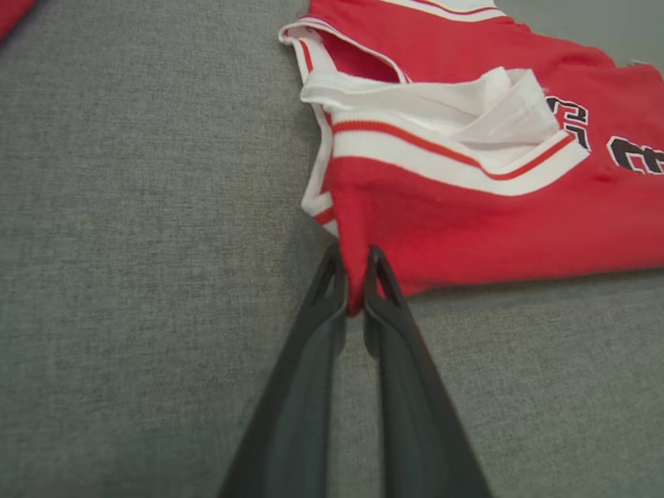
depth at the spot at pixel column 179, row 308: 4.5 in
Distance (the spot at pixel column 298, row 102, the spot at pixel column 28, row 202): 4.4 in
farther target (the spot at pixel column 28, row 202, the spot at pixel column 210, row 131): the spot at pixel column 210, row 131
